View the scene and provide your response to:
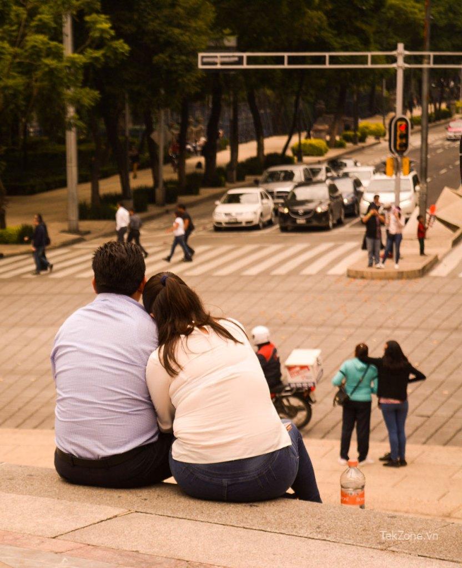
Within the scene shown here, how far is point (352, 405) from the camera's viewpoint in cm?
1182

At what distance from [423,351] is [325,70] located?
39.1 metres

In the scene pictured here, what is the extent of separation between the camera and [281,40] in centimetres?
4669

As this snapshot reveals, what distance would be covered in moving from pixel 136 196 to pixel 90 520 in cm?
3646

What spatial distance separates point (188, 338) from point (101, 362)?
18.3 inches

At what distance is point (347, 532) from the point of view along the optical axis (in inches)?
177

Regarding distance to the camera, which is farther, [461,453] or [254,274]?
[254,274]

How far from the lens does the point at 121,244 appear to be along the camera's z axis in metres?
5.04

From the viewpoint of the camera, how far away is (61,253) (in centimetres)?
2986

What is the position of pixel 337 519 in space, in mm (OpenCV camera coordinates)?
(508, 1126, 4703)

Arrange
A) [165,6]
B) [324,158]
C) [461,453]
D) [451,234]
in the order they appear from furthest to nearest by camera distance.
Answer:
[324,158] > [165,6] > [451,234] > [461,453]

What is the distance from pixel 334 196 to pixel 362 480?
1140 inches

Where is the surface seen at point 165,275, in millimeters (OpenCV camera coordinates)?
(-337, -46, 5086)

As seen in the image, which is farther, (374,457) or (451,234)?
(451,234)

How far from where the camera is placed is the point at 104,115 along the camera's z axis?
125 feet

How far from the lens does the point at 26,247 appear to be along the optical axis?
31.0 m

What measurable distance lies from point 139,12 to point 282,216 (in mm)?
9718

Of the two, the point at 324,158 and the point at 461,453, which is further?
the point at 324,158

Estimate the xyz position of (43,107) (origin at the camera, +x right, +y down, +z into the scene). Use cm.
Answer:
(-550, -517, 2894)

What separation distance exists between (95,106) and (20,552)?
35094mm

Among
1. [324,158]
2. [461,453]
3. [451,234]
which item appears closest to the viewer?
[461,453]

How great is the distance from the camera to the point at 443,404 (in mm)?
14055

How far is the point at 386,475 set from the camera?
11344mm
